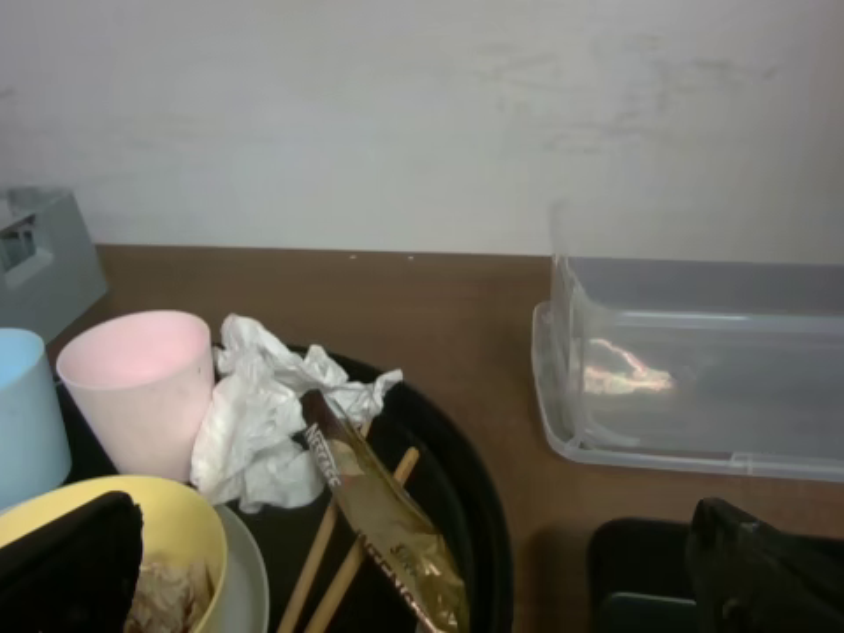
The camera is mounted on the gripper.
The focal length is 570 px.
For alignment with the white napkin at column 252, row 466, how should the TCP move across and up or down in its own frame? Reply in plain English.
The gripper should go 88 mm left and 135 mm down.
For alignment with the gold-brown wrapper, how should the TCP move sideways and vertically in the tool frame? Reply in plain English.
Shift it 5 mm left and 133 mm down.
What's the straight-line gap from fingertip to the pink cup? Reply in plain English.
I'd put it at 289 mm.
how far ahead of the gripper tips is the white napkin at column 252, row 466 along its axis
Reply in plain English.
Looks like 177 mm.
